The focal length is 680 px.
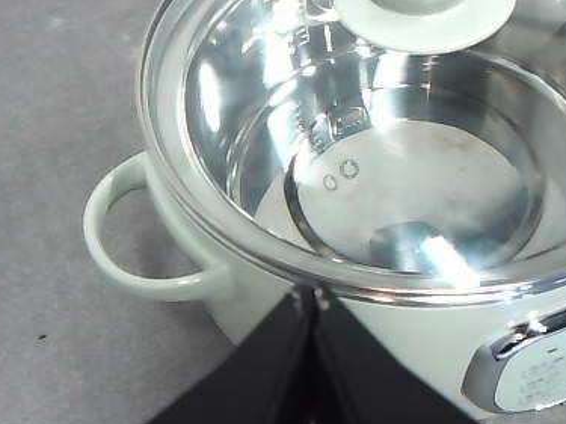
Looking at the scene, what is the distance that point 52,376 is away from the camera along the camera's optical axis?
0.372 m

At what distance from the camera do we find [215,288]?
0.262 metres

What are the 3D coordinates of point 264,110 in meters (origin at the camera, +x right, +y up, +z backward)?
(-0.010, 0.053, -0.357)

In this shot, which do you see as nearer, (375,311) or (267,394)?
(267,394)

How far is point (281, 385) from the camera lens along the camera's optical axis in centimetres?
9.5

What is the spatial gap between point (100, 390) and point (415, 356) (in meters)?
0.191

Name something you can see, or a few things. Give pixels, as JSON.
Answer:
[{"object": "lid", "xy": [435, 91]}]

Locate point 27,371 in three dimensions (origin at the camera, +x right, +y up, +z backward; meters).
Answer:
(-0.134, -0.084, -0.375)

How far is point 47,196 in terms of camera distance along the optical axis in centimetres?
43.9

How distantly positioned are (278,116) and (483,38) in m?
0.150

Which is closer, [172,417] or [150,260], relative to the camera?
[172,417]

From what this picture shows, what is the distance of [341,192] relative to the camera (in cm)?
37.0

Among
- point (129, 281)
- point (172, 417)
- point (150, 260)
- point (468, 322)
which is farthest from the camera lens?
point (150, 260)

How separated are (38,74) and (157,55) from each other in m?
0.234

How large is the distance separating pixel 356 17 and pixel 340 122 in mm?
134

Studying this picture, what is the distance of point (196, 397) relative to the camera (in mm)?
90

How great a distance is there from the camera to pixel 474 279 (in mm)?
217

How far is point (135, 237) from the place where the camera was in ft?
1.358
